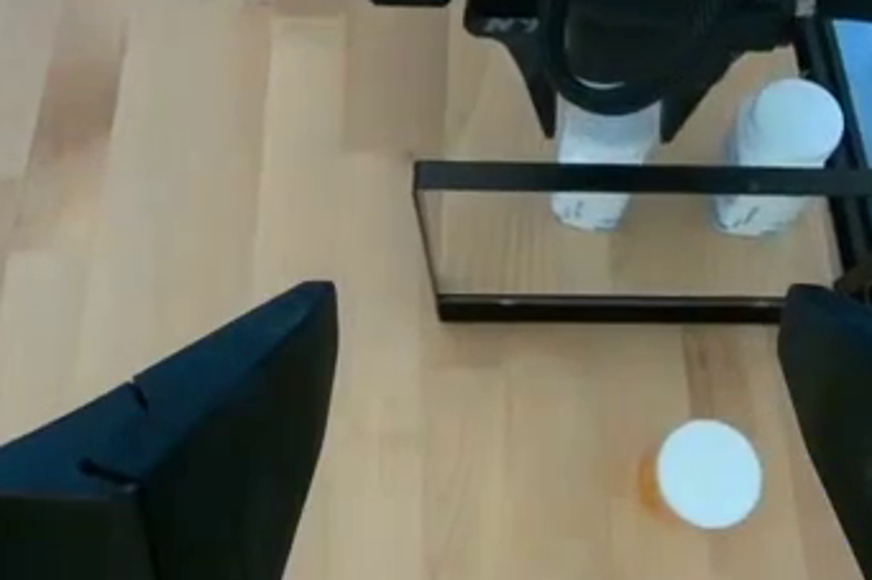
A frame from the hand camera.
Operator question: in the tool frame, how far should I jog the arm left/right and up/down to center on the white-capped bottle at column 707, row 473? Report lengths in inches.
right: 3.4in and down: 7.2in
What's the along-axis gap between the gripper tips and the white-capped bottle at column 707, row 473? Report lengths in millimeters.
198mm
